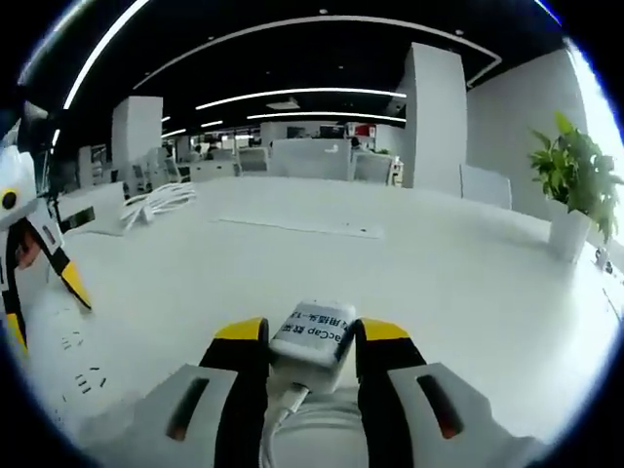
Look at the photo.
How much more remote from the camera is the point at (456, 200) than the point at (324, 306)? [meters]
0.53 m.
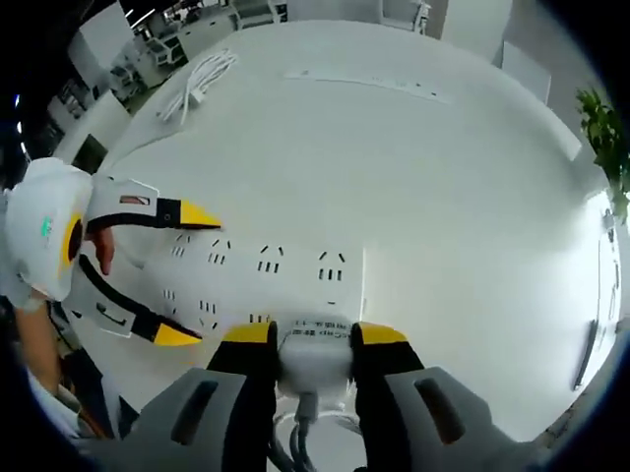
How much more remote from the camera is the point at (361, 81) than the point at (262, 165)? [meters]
0.05 m.
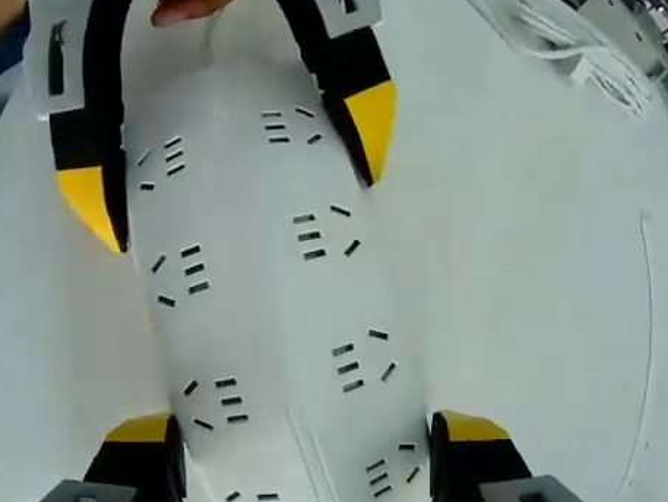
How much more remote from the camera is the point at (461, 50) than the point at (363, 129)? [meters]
0.07 m.
